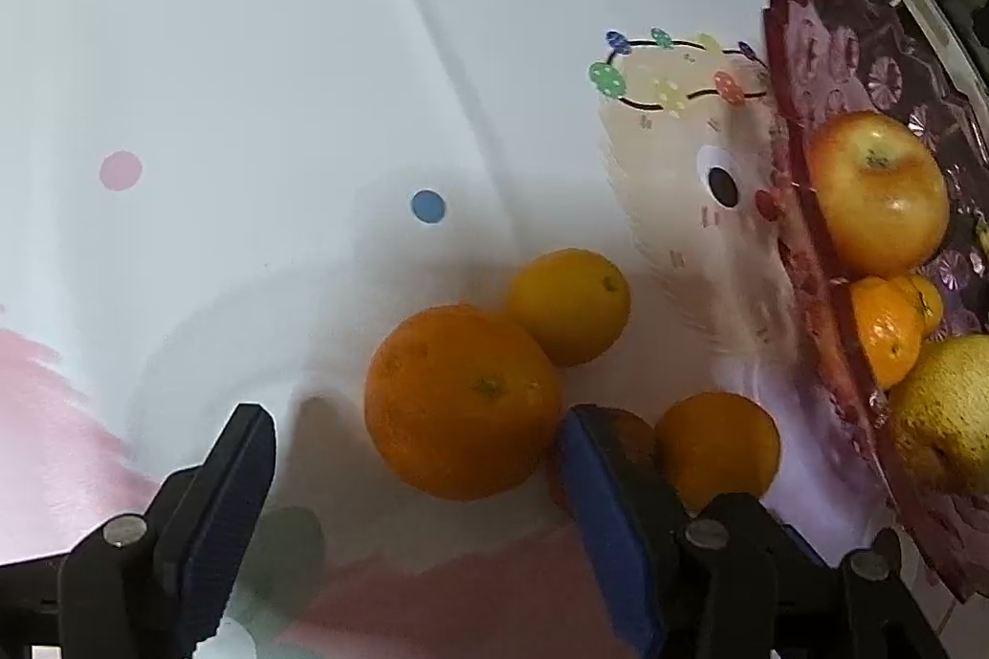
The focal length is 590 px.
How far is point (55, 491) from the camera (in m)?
0.119
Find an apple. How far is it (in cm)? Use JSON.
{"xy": [879, 184], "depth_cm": 15.0}
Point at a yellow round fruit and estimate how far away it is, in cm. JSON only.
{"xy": [719, 442], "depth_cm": 13.5}
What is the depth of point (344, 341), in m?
0.153
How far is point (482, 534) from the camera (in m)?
0.144
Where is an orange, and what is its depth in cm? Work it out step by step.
Location: (464, 399)
Opposite edges: (428, 492), (492, 314)
Size in the image = sqrt((492 - 428)^2 + (492 - 314)^2) = 189 px
Physical size ≈ 4.2 cm
Distance = focal length * physical size / size in the image = 590 * 4.2 / 189 = 13.1 cm
